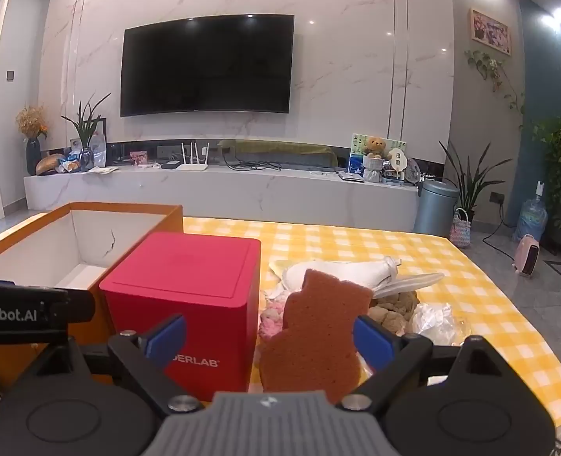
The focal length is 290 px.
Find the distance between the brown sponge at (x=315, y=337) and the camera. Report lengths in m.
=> 0.215 meters
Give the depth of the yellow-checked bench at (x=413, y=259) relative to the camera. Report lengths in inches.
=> 21.1 inches
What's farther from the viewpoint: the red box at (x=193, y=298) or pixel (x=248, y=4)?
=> pixel (x=248, y=4)
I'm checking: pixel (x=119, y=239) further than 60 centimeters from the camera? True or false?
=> false
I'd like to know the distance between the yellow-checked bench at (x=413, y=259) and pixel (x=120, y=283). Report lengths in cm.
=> 51.0 centimeters
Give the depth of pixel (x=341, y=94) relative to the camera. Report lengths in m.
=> 1.798 meters
